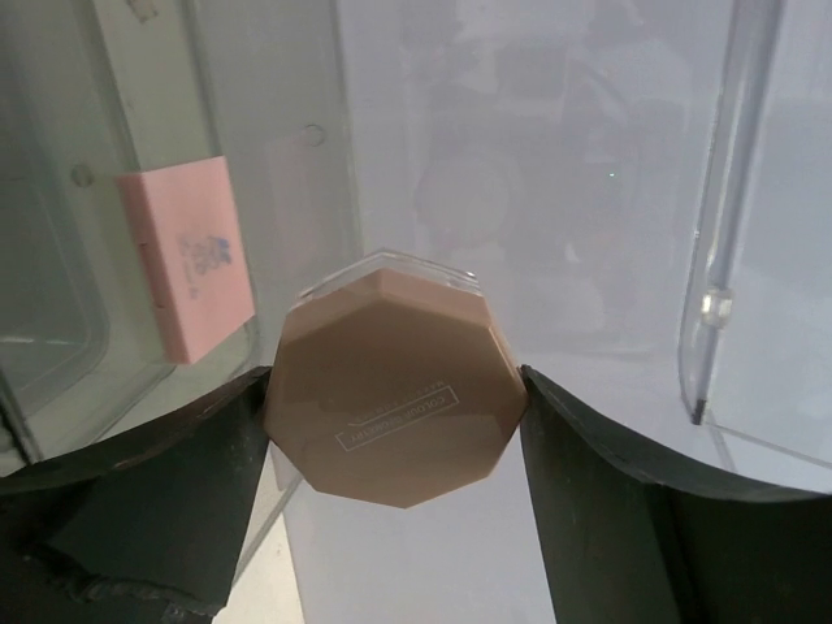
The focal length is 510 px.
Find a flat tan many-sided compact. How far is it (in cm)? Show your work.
Location: (391, 404)
Opposite edges: (272, 439), (499, 333)
Size in pixels = √((499 - 272)² + (439 - 333)²) = 251 px
True size ≈ 6.3 cm
Depth = focal length × true size / size in pixels = 510 × 6.3 / 251 = 12.8 cm
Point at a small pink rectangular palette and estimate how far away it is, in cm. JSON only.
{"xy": [189, 254], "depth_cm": 19.4}
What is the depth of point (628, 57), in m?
0.18
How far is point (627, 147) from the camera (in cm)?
19.3
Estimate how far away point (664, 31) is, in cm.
17.4
